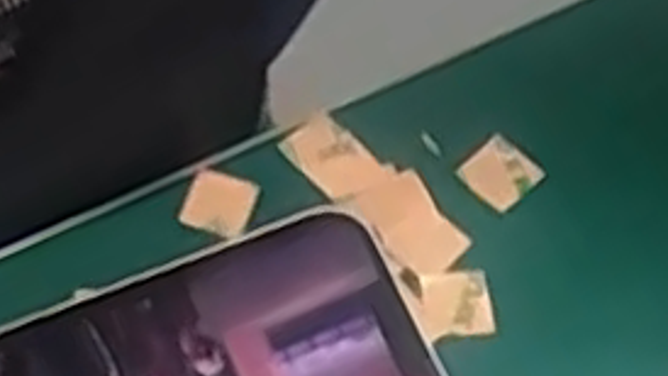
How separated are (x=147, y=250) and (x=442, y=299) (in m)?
0.069

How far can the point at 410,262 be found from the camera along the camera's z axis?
322 millimetres

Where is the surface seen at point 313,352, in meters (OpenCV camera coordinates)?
(-0.005, 0.036, 0.302)

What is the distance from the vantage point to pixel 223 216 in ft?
1.075

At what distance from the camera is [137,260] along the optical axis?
12.69 inches

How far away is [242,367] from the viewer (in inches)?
11.83

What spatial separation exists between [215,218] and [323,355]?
0.046 metres

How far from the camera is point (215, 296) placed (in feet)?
1.010

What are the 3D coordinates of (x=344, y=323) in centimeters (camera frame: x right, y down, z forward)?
(0.2, 3.0, 30.6)

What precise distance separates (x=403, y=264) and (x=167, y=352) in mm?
59

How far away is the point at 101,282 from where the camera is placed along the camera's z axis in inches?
12.55

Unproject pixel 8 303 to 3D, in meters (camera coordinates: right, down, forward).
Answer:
(-0.074, 0.027, 0.314)

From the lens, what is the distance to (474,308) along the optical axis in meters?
0.319

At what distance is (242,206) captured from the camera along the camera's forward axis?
1.081 ft

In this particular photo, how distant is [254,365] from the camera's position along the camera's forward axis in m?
0.301
